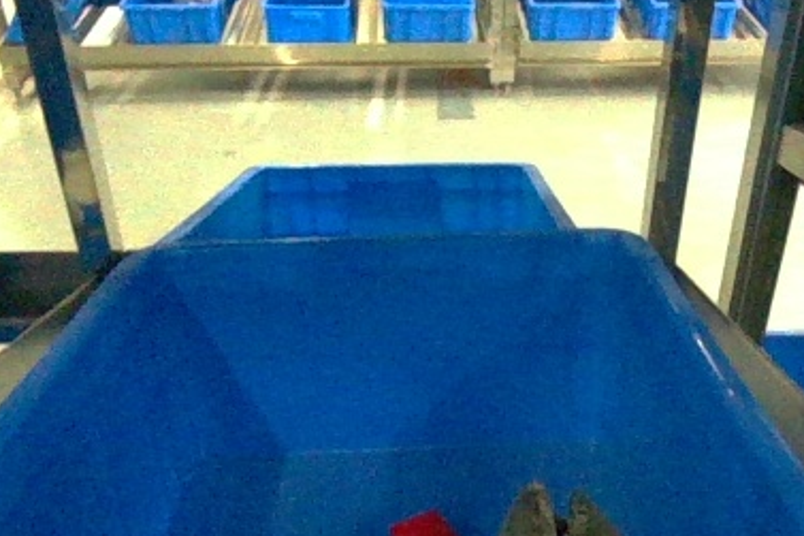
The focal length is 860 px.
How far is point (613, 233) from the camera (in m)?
0.565
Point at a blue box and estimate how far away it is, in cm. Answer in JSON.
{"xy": [276, 203], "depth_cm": 98.2}
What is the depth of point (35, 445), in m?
0.366
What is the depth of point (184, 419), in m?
0.560
